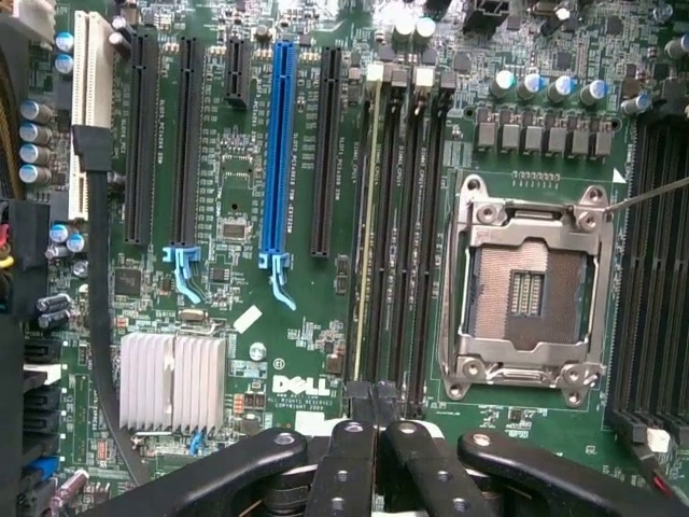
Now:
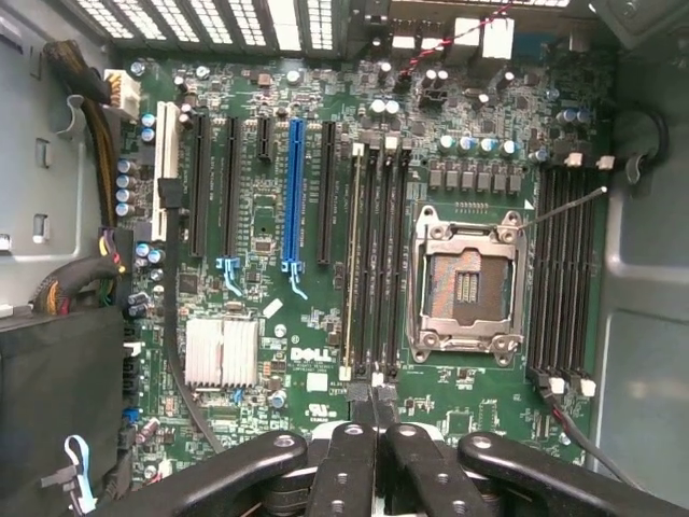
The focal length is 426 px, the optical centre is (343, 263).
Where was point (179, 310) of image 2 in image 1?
[114, 320]
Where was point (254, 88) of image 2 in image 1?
[224, 1]
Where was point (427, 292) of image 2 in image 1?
[470, 300]
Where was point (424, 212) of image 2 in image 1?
[468, 185]
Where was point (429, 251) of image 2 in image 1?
[473, 241]
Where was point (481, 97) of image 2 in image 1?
[559, 13]
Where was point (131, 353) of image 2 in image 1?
[45, 381]
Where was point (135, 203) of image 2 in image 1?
[50, 165]
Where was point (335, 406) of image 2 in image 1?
hidden
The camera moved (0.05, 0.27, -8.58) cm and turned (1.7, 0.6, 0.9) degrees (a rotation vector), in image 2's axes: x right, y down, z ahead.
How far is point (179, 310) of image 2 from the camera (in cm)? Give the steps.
Same point in image 1: (114, 320)
Lens distortion: small
Without the rotation = (114, 320) rotated by (-1.7, -0.6, -0.9) degrees = (108, 337)
Parallax in x = 108 − 179 = -71 px
Pixels from centre = 108 − 343 = -235 px
Depth = (focal length × move right − pixels from centre × move ahead) / parallax = (426 × 0.05 − (-235) × (-8.58)) / (-71) = (21.3 − 2016.3) / (-71) = -1995 / (-71) = 28.1 cm
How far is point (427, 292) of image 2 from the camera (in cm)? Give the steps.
Same point in image 1: (470, 300)
Lens distortion: small
Without the rotation = (470, 300) rotated by (-1.7, -0.6, -0.9) degrees = (466, 311)
Parallax in x = 466 − 427 = 39 px
Pixels from centre = 466 − 343 = 123 px
Depth = (focal length × move right − pixels from centre × move ahead) / parallax = (426 × 0.05 − 123 × (-8.58)) / 39 = (21.3 − (-1055.34)) / 39 = 1076.64 / 39 = 27.6 cm
